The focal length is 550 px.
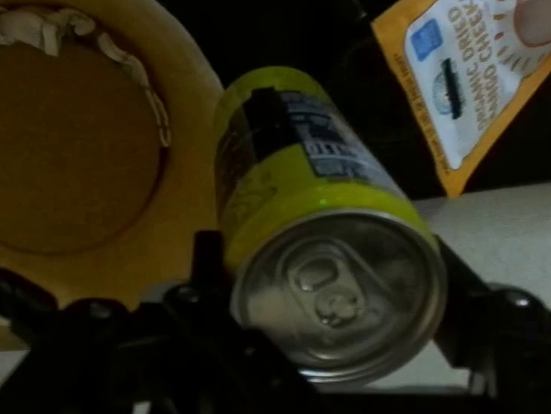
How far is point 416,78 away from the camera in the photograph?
349 mm

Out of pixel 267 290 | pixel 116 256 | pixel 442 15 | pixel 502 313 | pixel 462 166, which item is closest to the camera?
pixel 502 313

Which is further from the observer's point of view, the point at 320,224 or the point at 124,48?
the point at 124,48

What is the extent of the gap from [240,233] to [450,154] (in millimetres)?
279

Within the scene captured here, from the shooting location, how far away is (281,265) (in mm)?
142

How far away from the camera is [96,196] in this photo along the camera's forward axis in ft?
1.490

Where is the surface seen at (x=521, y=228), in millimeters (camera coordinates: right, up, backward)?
(210, -19, -506)

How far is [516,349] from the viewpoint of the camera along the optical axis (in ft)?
0.337

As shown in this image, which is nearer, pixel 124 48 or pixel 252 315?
pixel 252 315

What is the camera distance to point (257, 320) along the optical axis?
0.146m

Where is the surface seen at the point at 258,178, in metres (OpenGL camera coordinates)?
(-0.005, 0.008, -0.157)

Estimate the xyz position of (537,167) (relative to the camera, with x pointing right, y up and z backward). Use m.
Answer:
(0.238, 0.036, -0.540)

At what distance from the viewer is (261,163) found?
6.41 inches

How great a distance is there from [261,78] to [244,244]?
0.100 m

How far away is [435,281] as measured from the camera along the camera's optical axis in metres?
0.145

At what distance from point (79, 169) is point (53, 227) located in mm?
55

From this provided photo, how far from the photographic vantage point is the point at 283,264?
0.467 ft

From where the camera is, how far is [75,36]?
43.5cm

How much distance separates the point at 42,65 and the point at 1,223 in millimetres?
134

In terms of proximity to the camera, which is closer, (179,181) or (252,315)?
(252,315)

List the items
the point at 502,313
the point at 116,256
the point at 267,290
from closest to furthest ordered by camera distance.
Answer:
the point at 502,313 → the point at 267,290 → the point at 116,256

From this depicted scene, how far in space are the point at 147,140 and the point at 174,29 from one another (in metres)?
0.151

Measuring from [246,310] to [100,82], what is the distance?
35.0cm
